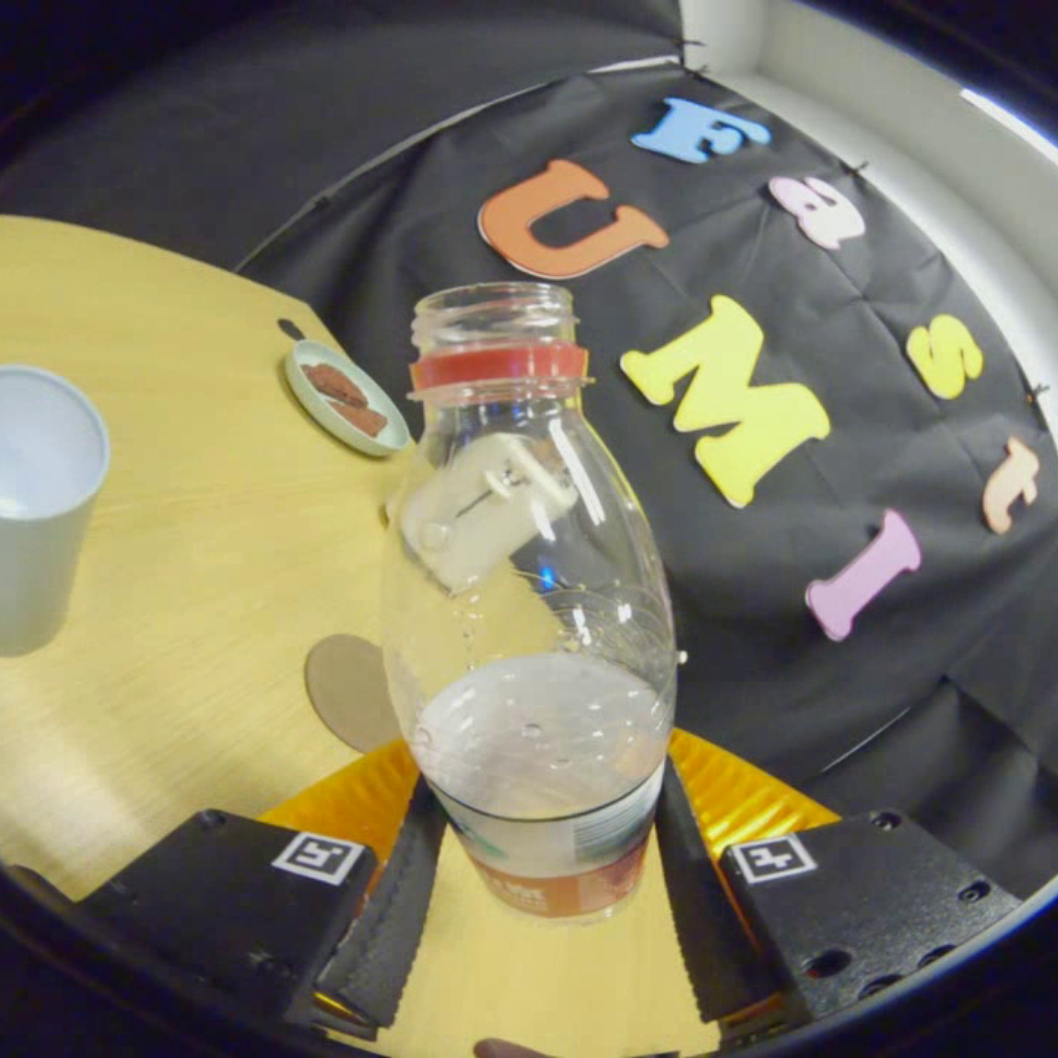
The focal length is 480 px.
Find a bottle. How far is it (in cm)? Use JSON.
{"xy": [529, 637], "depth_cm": 8.2}
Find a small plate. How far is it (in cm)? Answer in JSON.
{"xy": [307, 354], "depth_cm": 53.1}
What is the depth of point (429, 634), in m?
0.085
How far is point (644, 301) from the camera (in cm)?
72.6
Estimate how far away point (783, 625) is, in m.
0.807
